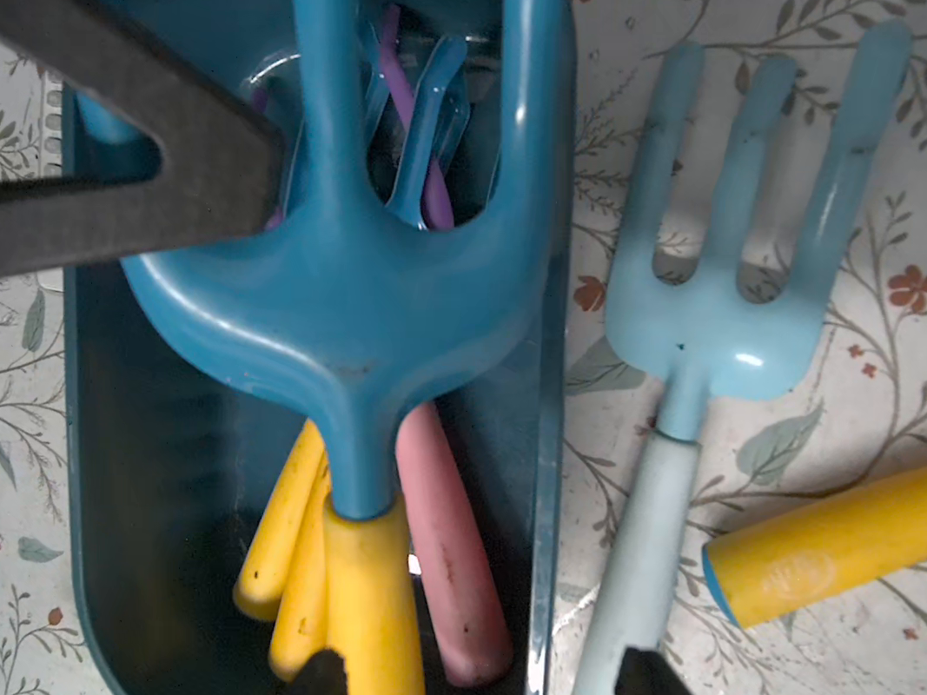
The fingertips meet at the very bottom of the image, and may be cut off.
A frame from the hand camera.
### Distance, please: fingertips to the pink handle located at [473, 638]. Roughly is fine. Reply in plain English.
The gap between the jaw tips and the pink handle located at [473, 638] is about 5 inches.

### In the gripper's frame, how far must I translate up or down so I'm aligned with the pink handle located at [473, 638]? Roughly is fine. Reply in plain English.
The gripper's vertical error to the pink handle located at [473, 638], expressed in its own frame, is 3 inches down.

